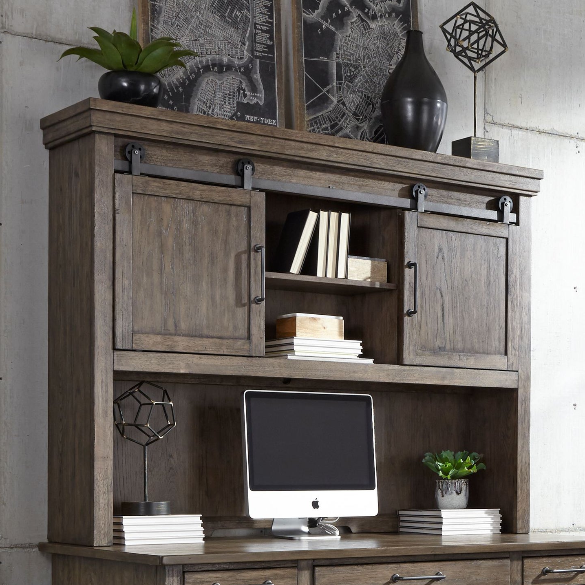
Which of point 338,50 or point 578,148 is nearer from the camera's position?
point 338,50

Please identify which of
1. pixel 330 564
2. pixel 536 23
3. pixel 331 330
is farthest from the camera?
pixel 536 23

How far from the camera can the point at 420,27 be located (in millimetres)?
6581

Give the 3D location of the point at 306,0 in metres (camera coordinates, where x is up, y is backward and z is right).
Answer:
(1.08, -6.02, 0.05)

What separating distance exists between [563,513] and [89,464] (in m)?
2.91

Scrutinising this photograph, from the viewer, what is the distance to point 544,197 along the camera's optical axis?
698 centimetres

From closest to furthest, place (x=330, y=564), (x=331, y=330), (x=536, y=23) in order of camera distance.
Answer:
1. (x=330, y=564)
2. (x=331, y=330)
3. (x=536, y=23)

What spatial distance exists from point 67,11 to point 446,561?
7.09 ft

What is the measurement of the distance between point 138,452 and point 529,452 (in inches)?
63.0

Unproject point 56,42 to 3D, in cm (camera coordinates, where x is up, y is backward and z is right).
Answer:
(82, -529, -77)

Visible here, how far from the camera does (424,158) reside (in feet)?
18.6

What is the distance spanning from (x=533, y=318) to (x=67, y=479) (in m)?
2.70

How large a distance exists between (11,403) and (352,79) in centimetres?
194

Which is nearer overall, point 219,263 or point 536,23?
point 219,263

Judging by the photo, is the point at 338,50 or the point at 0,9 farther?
the point at 338,50

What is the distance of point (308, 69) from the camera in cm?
594

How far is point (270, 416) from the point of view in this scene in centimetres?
532

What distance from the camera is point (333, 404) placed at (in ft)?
18.3

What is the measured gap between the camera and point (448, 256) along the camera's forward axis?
5.76m

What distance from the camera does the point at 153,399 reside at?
5.29 meters

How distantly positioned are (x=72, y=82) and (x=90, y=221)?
2.59ft

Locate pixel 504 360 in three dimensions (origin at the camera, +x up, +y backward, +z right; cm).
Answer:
(-25, -591, 77)

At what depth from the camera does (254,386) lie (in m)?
5.62
